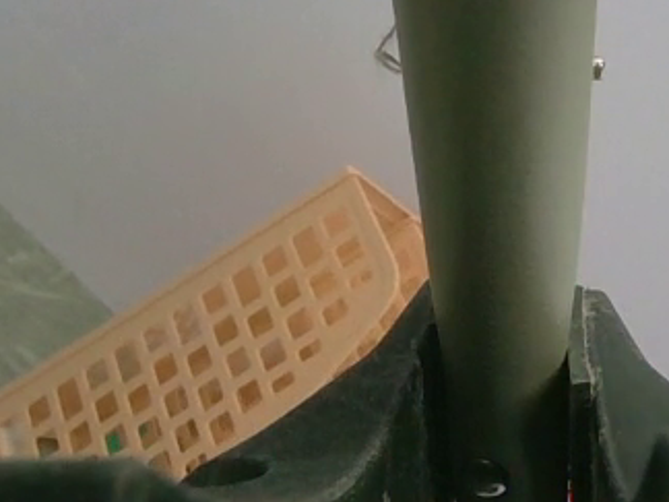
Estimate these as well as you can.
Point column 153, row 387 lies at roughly 54 centimeters from the camera.
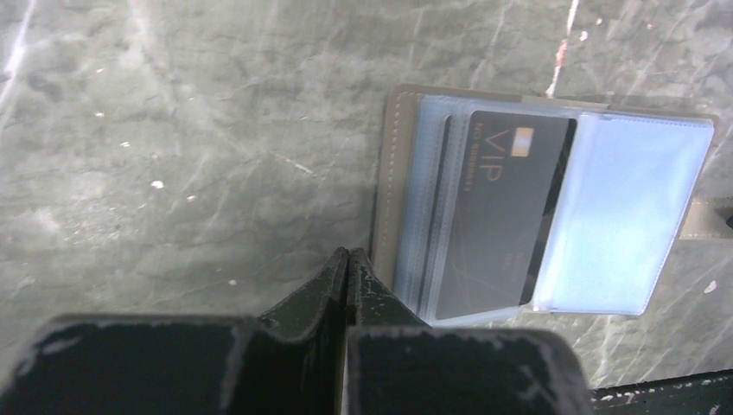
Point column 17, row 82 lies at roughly 10 centimeters from the camera.
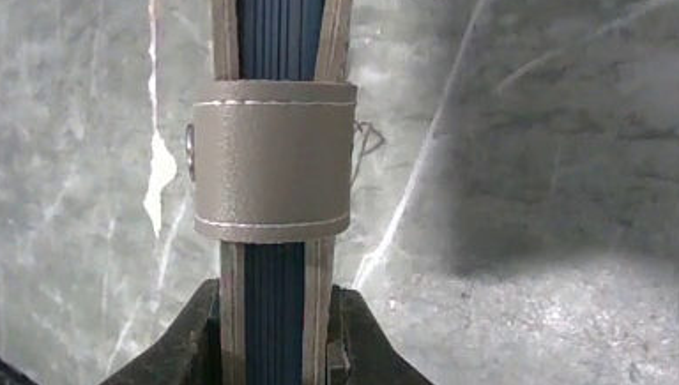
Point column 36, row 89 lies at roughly 33 centimeters from the camera.
